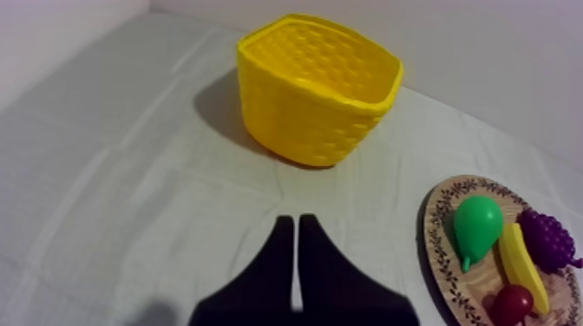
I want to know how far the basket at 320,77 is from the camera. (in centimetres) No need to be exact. 56
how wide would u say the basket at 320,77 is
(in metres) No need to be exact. 0.17
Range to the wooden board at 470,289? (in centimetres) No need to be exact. 34
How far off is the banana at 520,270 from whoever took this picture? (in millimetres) 344
